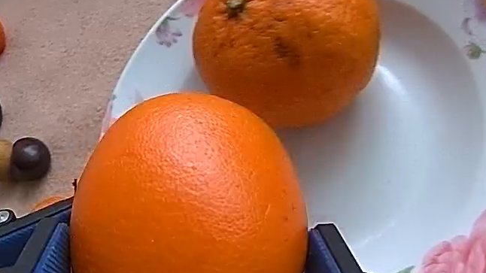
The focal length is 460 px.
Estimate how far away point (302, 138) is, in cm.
18.6
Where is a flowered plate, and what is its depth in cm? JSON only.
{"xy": [428, 174], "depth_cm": 15.1}
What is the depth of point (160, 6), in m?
0.27
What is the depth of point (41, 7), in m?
0.34
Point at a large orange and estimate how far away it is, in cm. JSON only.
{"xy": [189, 208], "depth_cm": 9.8}
